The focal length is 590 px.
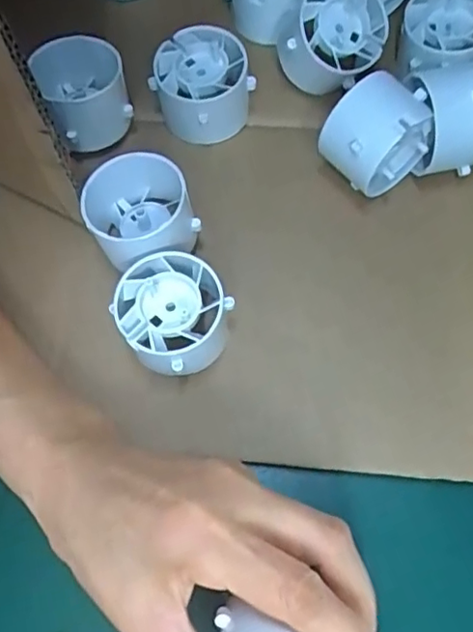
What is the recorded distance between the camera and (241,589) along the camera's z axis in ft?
0.597

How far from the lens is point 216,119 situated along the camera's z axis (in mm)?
310

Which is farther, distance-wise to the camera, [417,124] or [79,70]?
[79,70]

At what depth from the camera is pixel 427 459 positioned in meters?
0.268

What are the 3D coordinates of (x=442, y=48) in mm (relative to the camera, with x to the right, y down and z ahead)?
(104, -134, 301)

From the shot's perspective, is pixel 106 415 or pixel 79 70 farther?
pixel 79 70

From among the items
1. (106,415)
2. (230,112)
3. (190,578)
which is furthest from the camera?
(230,112)

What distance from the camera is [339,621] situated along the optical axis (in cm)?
17.8

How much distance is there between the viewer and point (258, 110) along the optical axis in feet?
1.108

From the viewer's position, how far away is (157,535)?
18.8 centimetres

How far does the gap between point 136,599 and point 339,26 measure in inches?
11.01

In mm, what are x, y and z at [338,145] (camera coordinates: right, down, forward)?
(50, -83, 290)

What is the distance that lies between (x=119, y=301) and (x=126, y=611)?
12.8cm

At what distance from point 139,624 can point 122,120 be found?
0.242m

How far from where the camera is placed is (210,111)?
30.4 cm

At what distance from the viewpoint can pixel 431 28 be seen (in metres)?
0.312

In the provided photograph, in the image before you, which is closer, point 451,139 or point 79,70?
point 451,139

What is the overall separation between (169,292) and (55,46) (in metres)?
0.151

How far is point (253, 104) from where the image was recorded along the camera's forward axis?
1.101ft

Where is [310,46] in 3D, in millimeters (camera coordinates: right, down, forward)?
(37, -135, 299)

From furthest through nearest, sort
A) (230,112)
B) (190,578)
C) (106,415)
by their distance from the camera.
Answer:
(230,112) → (106,415) → (190,578)

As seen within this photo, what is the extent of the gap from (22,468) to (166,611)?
76 mm

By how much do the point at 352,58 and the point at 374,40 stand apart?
1.3 cm
